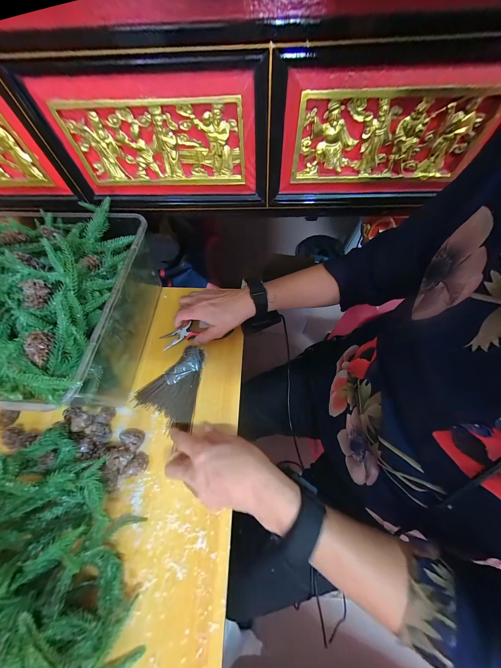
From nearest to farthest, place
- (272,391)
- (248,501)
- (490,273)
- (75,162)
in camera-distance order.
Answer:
1. (490,273)
2. (248,501)
3. (75,162)
4. (272,391)

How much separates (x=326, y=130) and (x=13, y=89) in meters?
0.351

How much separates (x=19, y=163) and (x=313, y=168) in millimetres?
408

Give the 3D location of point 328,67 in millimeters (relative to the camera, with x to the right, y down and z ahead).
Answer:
(78, -264, 214)

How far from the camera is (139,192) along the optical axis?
1.090ft

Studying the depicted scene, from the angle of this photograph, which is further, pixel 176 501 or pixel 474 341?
pixel 176 501

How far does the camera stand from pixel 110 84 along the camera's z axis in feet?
0.778

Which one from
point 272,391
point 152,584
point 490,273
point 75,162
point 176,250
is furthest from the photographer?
point 176,250

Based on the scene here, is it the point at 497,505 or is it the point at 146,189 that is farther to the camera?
the point at 146,189

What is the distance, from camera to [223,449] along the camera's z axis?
0.813ft

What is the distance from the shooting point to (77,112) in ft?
0.823

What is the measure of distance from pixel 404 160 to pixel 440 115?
46mm

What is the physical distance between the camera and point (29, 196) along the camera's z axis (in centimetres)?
34.0

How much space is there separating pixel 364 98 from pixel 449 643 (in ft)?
1.600

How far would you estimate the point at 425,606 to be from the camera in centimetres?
17.0

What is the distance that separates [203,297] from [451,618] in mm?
407

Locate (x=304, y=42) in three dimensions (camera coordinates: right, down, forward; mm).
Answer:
(49, -267, 198)

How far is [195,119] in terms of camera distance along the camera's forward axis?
25.5 cm

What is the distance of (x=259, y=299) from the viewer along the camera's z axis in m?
0.335

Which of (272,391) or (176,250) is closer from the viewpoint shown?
(272,391)

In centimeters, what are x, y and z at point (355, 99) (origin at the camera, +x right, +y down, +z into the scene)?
(11.4, -25.3, 23.4)

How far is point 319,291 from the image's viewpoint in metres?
0.350

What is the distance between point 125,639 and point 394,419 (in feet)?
1.259
